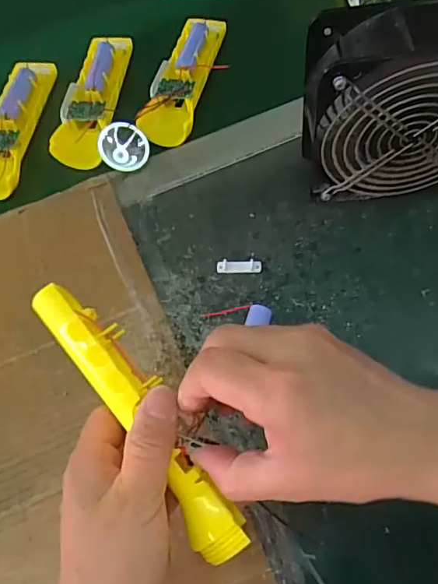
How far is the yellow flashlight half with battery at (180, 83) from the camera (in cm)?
48.5
